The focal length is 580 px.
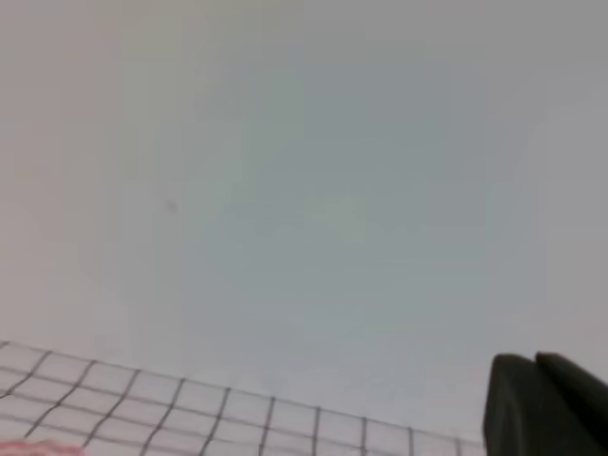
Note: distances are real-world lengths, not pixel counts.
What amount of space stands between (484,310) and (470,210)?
98 mm

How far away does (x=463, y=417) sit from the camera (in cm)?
57.7

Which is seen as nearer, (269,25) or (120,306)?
(269,25)

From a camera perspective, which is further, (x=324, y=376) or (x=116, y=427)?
(x=324, y=376)

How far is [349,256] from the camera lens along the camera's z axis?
537 millimetres

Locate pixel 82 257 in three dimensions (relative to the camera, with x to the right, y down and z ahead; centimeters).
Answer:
(-20.6, 1.2, 56.6)

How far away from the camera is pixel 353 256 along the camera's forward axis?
537 mm

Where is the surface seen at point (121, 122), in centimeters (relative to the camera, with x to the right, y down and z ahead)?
(-15.3, -10.9, 51.5)

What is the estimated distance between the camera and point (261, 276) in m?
0.55

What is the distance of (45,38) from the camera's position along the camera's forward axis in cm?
49.7

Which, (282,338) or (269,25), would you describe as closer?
(269,25)

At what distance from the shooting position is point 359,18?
46.1 cm

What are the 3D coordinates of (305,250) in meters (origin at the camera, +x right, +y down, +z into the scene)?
(0.011, 0.005, 0.540)

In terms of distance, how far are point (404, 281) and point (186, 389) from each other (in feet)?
0.79

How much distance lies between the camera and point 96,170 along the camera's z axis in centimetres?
53.5

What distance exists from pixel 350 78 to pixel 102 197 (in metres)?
0.25

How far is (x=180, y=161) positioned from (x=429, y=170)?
0.22m

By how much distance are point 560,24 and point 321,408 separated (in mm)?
410

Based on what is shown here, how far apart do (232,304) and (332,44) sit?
0.26 m

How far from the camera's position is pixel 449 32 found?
0.46 metres

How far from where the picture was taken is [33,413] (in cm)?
48.6
